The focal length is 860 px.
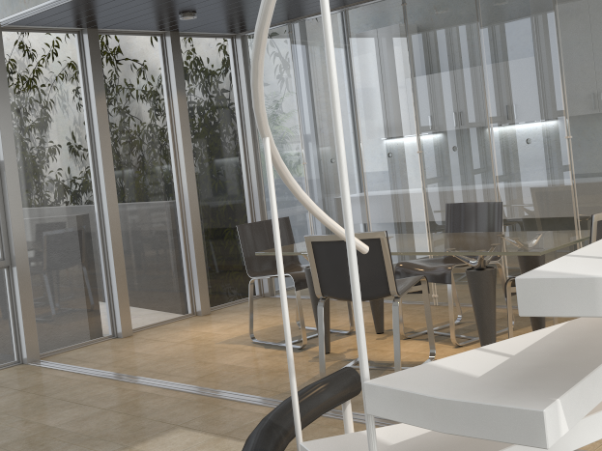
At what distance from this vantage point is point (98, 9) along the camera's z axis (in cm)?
645

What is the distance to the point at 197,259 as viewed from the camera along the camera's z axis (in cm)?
810

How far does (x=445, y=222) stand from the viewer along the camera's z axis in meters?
6.58

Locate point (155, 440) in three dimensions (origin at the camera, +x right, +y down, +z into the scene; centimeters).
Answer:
(-77, 113, 457)

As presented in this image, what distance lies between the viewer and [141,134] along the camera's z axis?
7785 mm

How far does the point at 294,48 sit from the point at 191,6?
156 cm

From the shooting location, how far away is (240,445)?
4.36 metres

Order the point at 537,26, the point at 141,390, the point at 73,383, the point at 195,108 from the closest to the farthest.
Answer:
the point at 141,390 < the point at 73,383 < the point at 537,26 < the point at 195,108

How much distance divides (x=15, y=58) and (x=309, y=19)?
2697 mm

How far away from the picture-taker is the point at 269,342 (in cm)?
661

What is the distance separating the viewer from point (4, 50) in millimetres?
6792

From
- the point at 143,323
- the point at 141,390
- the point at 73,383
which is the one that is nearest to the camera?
the point at 141,390

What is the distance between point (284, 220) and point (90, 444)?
9.32 ft

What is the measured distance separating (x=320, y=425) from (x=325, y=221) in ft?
7.30

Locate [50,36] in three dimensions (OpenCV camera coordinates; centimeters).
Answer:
(-212, -160, 711)

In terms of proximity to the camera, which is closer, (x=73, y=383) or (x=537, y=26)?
(x=73, y=383)

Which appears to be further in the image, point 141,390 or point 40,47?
point 40,47

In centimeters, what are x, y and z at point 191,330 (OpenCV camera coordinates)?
(-95, 91, 747)

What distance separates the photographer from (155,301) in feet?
25.8

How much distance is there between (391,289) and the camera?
510 centimetres

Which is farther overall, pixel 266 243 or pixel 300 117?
pixel 300 117

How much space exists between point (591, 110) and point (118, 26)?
395cm

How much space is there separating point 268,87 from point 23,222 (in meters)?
2.85
